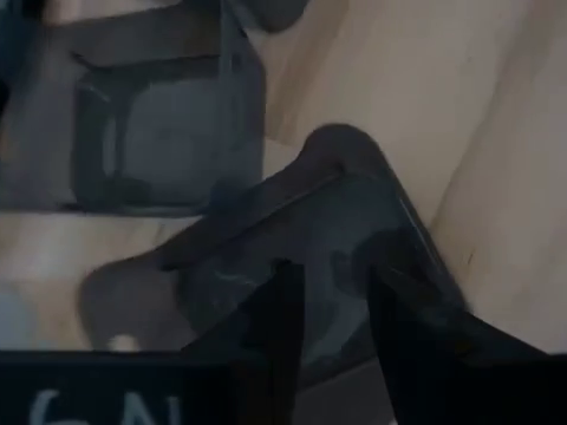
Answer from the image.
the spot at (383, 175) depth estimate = 26 cm
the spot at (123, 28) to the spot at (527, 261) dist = 37 cm
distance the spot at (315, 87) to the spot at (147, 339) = 23 cm
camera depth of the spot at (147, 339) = 30 cm
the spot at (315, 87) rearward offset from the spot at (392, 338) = 20 cm
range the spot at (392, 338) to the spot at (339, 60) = 24 cm
